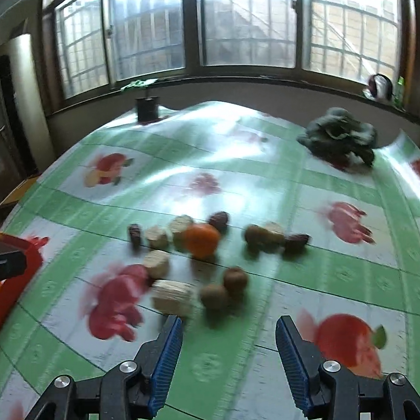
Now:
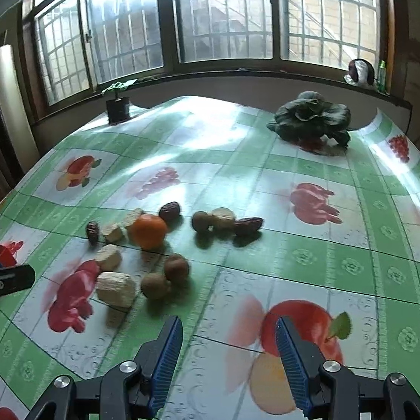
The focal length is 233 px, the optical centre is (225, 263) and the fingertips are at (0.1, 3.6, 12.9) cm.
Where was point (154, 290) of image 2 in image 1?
[214, 301]
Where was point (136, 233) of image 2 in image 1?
[187, 241]
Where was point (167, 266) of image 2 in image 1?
[228, 278]
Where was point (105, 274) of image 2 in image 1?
[163, 283]
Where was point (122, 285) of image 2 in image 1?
[183, 295]
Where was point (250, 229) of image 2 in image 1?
[298, 245]
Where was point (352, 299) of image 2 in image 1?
[386, 314]
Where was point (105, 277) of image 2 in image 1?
[162, 286]
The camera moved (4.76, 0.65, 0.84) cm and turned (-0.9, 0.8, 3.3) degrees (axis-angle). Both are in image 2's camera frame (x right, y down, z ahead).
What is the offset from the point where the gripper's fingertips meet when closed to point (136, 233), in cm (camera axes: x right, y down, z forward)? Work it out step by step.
In image 1: (187, 241)
Lens distortion: too large to triangulate
Estimated depth: about 21.4 cm
Right of the camera: about -8.7 cm
Down from the camera: about -2.9 cm
Offset = (right, down, depth) - fingertips = (-8.7, -2.9, 21.4) - (0.1, 3.6, 12.9) = (-8.8, -6.5, 8.5) cm
Between the fingers? no
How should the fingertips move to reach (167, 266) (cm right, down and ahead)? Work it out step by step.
In image 1: (228, 278)
Lens distortion: small
Without the rotation = (228, 278) rotated by (0.9, -0.8, -3.3) degrees = (225, 274)
Parallax in x = 225 - 167 = 58 px
Pixels from centre = 225 - 225 = 0 px
Depth = (focal length * move right - pixels from centre * move ahead) / parallax = (233 * 4.76 - 0 * 0.84) / 58 = (1109.08 - 0) / 58 = 1109.08 / 58 = 19.1 cm
Right of the camera: about -4.9 cm
Down from the camera: about 0.3 cm
Offset = (right, down, depth) - fingertips = (-4.9, 0.3, 19.1) - (0.1, 3.6, 12.9) = (-5.0, -3.3, 6.2) cm
Between the fingers? no
